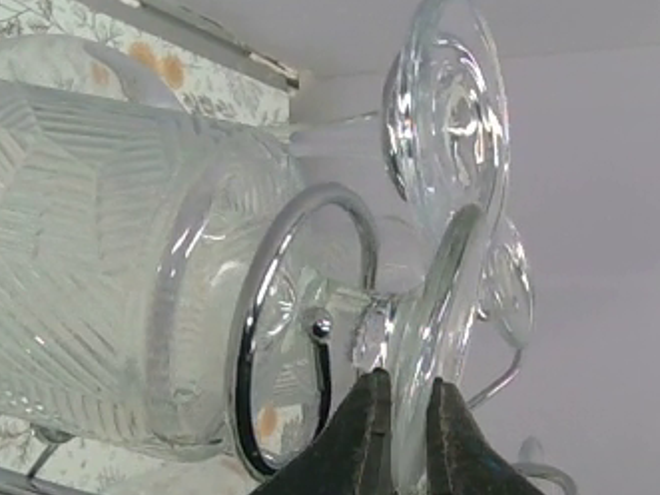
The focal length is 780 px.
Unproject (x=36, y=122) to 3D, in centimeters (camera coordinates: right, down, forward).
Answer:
(-5.1, -2.2, 14.5)

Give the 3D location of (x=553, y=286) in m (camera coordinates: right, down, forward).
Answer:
(0.235, 0.041, 0.803)

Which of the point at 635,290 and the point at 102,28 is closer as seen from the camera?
the point at 102,28

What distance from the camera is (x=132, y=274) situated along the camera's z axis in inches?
5.26

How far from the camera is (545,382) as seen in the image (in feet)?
2.62

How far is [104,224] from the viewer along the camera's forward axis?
0.14 m

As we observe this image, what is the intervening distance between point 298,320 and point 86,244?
37 mm

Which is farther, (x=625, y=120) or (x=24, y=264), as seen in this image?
(x=625, y=120)

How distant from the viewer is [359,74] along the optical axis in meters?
0.92

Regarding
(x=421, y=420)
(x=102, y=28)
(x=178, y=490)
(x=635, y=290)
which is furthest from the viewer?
(x=635, y=290)

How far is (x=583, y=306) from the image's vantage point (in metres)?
0.79

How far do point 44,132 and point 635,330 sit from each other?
2.358ft

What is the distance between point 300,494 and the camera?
86 millimetres

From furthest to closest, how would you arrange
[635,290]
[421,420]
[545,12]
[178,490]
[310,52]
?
[310,52], [635,290], [545,12], [178,490], [421,420]

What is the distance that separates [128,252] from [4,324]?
2.4cm

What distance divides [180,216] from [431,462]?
0.06 meters

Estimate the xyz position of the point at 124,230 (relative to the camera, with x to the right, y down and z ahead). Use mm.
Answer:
(-34, -3, 136)

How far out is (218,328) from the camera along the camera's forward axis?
0.441 ft

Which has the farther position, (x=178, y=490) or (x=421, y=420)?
(x=178, y=490)

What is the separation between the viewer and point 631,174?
0.78 meters

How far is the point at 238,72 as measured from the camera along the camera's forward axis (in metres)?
0.79

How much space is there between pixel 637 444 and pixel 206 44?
56.6 cm

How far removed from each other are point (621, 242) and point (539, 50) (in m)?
0.22
